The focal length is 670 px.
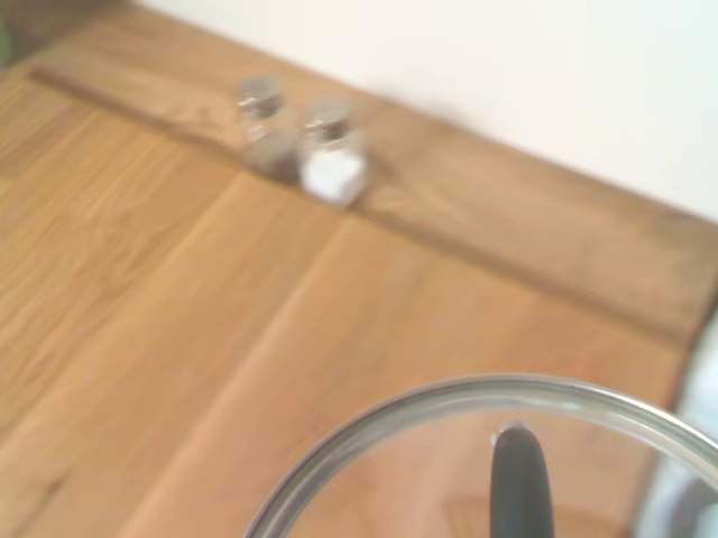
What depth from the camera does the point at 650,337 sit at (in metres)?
0.447

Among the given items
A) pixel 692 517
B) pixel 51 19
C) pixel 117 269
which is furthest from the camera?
pixel 51 19

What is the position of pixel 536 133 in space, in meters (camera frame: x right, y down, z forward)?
(0.138, -0.114, 0.554)

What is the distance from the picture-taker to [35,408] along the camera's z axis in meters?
0.448

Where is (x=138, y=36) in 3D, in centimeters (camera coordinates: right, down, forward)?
(-22.3, -23.0, 65.8)

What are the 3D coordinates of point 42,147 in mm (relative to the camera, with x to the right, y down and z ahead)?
(-278, -107, 578)

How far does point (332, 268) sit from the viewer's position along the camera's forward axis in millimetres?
495

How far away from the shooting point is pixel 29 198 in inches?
21.40

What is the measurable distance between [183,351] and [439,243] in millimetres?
205

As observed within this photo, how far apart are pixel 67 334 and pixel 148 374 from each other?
71 mm

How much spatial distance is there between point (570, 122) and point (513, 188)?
2.61 inches

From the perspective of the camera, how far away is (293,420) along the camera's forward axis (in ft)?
1.419

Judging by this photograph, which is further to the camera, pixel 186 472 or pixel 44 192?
pixel 44 192

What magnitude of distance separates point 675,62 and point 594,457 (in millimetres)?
267

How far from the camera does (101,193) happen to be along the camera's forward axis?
0.547 metres

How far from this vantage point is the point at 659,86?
1.556 ft

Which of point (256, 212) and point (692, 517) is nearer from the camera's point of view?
point (692, 517)

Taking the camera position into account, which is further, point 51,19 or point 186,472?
point 51,19

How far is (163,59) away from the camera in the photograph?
638mm

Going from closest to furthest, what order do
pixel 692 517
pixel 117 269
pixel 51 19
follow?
pixel 692 517 → pixel 117 269 → pixel 51 19

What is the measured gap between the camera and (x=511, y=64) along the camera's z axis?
521 millimetres

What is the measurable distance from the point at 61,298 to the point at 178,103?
0.694 ft

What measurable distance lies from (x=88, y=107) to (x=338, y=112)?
0.250 meters
